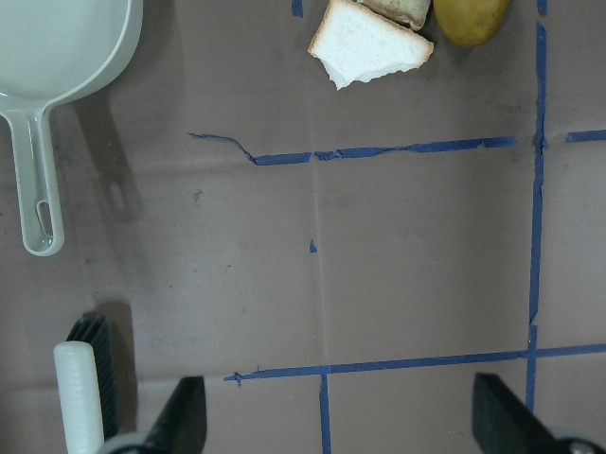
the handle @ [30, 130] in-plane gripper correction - Left by 25.2cm / up by 11.7cm
